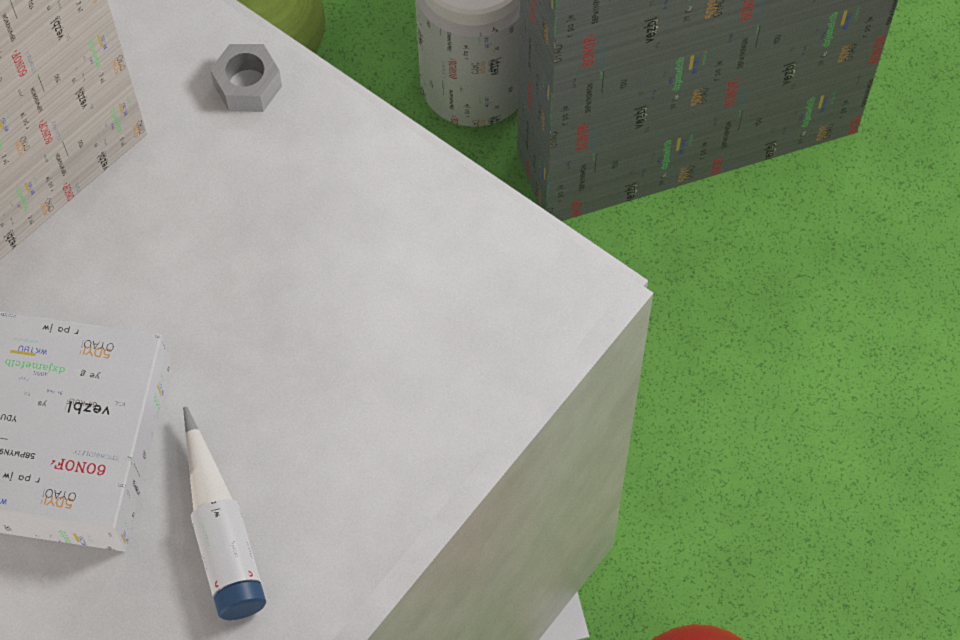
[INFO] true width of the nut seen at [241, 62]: 2.9 centimeters
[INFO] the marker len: 9.0 centimeters
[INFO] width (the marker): 1.9 centimeters
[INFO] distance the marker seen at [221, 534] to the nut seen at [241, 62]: 21.9 centimeters
